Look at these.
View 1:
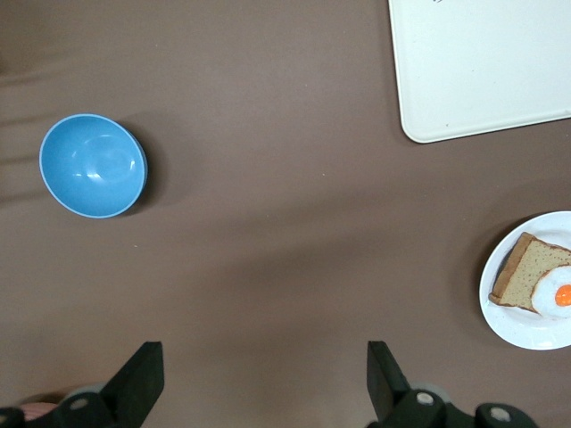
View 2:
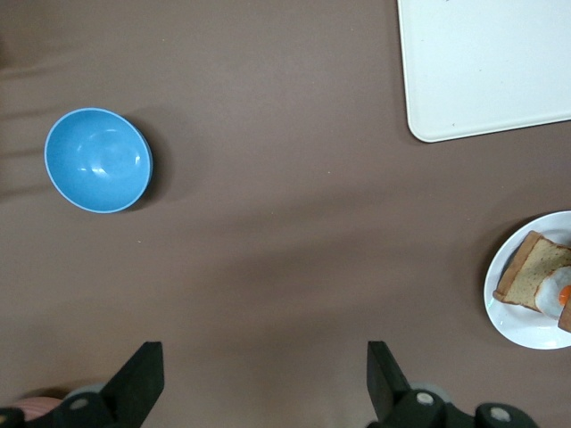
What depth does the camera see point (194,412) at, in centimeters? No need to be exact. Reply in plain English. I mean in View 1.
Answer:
59 cm or so.
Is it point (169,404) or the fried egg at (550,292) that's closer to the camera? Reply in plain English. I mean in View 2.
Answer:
Looks like the fried egg at (550,292).
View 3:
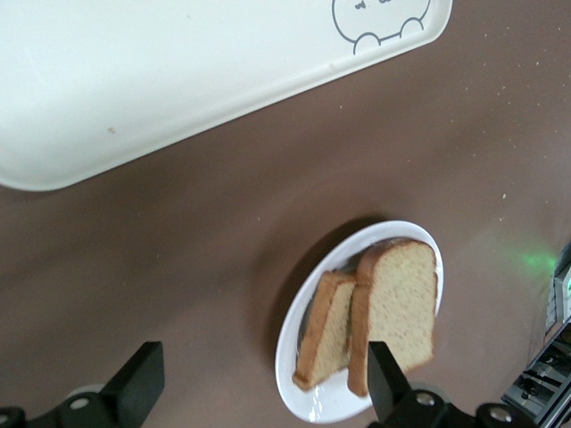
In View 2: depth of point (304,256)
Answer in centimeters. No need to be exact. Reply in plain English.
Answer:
Its depth is about 53 cm.
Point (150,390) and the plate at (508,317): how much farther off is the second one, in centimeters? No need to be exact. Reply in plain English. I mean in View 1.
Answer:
Depth difference is 40 cm.
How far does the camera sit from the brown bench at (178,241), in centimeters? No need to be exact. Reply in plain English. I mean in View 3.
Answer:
25 cm or so.
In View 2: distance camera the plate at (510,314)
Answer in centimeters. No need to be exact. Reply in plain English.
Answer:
Estimated at 54 cm.
